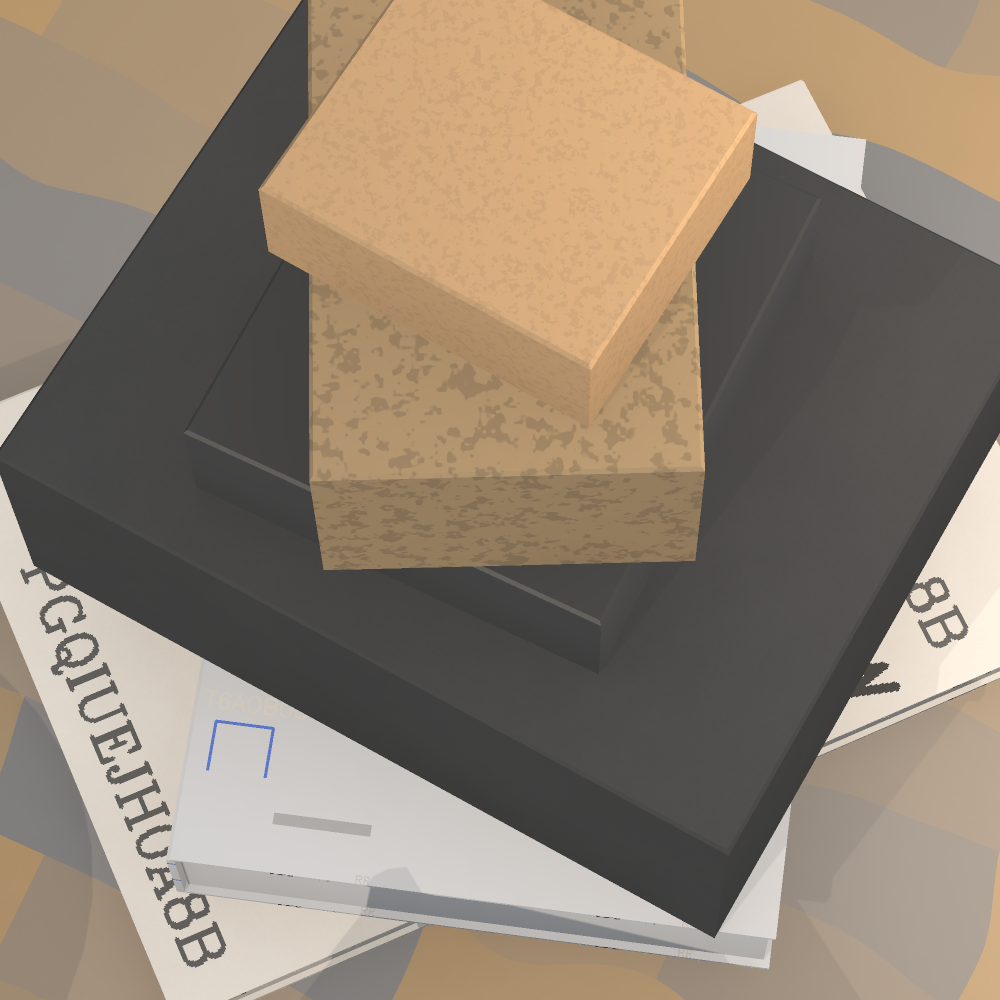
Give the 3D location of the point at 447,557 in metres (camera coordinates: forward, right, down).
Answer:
(0.752, -0.011, 0.012)

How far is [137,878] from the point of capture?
0.87 meters

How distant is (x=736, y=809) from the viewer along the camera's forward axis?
772mm

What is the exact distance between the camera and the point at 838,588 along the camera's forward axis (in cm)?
79.1

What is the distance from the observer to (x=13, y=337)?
936 millimetres

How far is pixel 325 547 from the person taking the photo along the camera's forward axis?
0.74 metres

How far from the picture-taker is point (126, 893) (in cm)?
86.9

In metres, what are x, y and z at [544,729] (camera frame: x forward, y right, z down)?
(0.779, 0.010, 0.050)

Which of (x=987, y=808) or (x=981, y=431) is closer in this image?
(x=981, y=431)

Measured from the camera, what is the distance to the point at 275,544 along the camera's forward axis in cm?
79.6

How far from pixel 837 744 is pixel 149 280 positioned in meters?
0.21

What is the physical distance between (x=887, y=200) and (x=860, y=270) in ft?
0.43

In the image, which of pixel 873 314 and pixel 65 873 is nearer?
pixel 873 314

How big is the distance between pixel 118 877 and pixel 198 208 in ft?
0.55

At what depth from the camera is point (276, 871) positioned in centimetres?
84.1

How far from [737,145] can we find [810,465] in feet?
0.38

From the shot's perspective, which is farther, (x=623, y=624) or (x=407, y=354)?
(x=623, y=624)
